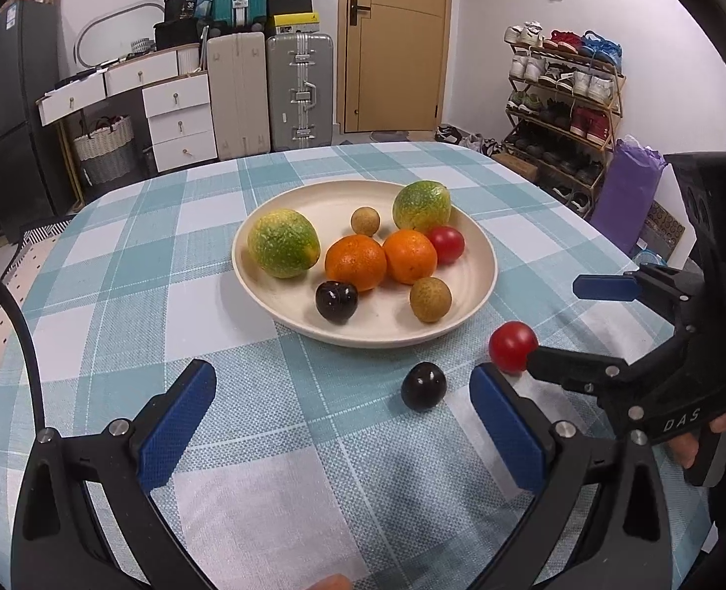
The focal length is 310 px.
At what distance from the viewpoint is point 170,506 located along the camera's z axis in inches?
4.81

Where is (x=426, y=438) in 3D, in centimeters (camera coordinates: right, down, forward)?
(4.1, 9.2, 17.7)

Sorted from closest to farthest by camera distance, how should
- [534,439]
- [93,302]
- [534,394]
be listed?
1. [534,439]
2. [534,394]
3. [93,302]

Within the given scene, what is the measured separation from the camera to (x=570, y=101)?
53.53 inches

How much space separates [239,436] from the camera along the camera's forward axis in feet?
0.546

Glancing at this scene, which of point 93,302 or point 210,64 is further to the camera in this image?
point 210,64

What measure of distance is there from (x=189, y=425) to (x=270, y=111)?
1879 millimetres

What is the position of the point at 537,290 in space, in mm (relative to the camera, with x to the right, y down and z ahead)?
(181, -2, 279)

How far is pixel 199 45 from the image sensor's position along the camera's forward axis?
108.9cm

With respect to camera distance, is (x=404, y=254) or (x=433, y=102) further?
(x=433, y=102)

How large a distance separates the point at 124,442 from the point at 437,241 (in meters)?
0.274

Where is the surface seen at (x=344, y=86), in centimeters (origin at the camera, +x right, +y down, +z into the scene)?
(-12.6, -168.4, 205.7)

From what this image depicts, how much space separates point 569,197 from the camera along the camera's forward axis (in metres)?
1.591

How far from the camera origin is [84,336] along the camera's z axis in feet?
0.634

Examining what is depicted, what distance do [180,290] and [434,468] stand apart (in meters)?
0.257

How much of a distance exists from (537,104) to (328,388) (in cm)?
224.5

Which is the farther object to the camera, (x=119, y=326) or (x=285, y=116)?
(x=285, y=116)

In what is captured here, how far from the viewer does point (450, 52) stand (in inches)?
82.92

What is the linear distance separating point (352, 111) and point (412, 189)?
2.433 meters

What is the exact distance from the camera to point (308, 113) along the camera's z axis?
5.103 feet

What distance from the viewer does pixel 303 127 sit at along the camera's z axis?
1.616 meters

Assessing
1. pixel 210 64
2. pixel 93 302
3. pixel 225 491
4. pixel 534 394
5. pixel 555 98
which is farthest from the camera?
pixel 555 98

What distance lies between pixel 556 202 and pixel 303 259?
1.530 ft
